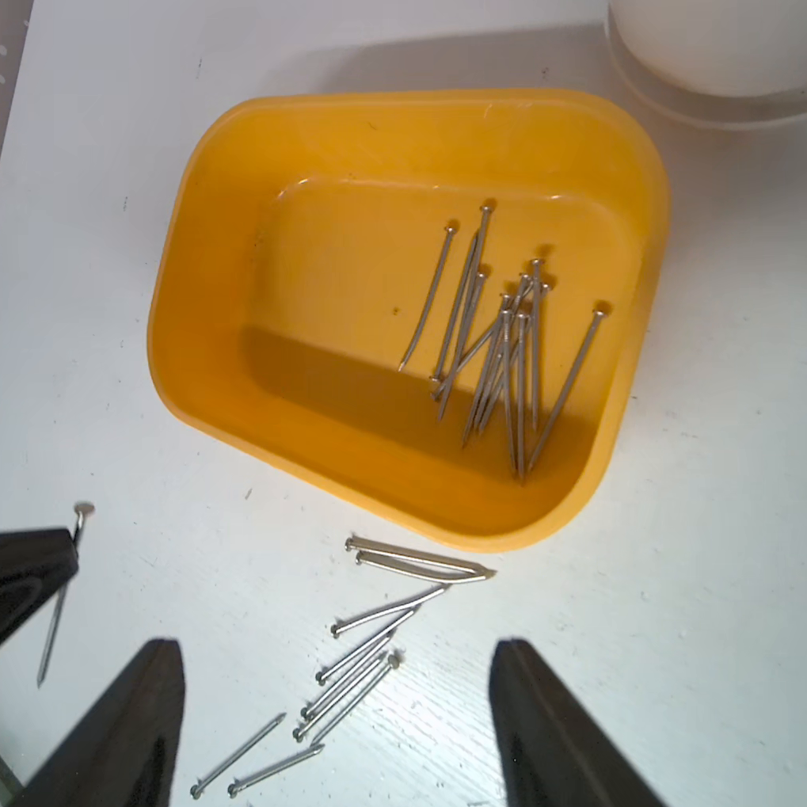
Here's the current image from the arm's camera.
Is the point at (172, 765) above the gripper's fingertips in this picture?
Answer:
no
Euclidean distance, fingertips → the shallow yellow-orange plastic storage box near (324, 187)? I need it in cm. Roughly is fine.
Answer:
approximately 27 cm
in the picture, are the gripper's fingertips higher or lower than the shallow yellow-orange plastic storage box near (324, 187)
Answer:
lower
